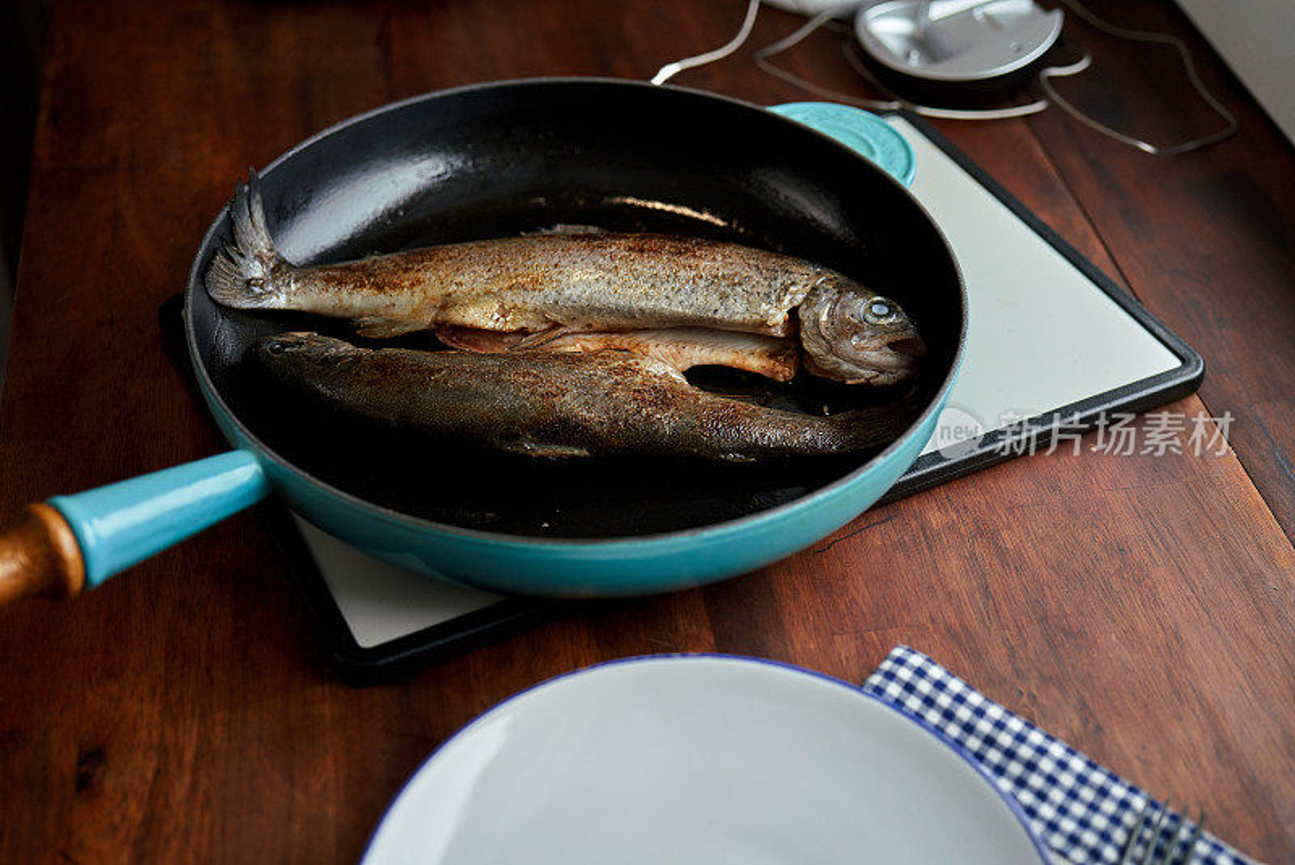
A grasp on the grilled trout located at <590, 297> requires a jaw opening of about 4.3 cm.
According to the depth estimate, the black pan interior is 75.5 cm from the camera.
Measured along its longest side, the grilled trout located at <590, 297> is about 26.9 cm.
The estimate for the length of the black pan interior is 31.2 cm.
